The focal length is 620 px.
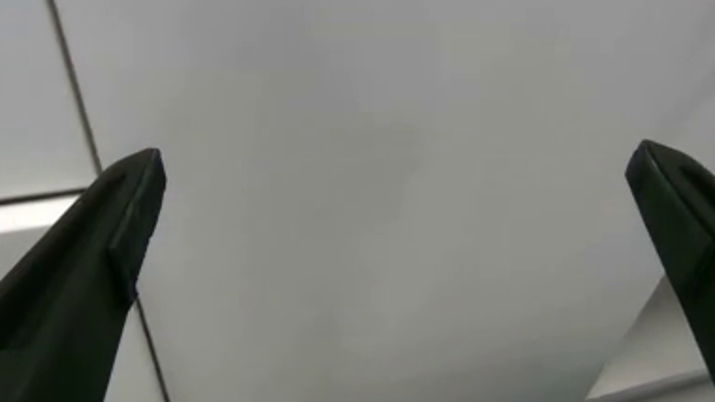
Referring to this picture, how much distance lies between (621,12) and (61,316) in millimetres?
262

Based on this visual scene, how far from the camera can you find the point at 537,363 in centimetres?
49.1

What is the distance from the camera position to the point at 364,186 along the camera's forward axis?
0.304 metres

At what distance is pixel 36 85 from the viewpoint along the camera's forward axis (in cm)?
22.7

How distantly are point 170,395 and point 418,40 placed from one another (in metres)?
0.264

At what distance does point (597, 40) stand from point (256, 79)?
153mm

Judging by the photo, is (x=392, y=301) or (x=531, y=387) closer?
(x=392, y=301)

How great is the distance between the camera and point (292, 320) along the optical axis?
0.362 meters

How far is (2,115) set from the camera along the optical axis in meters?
0.232

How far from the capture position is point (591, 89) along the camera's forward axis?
0.298 metres

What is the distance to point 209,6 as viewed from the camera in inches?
8.80

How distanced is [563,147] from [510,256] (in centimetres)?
8.3

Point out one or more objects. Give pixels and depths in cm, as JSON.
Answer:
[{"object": "closed door", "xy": [379, 47], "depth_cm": 25.3}]

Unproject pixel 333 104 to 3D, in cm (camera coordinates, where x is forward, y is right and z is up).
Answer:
(26.6, -1.0, 4.1)

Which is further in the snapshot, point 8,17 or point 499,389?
point 499,389

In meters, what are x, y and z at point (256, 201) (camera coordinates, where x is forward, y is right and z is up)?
(0.293, -0.047, -0.001)

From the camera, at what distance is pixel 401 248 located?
0.343 metres
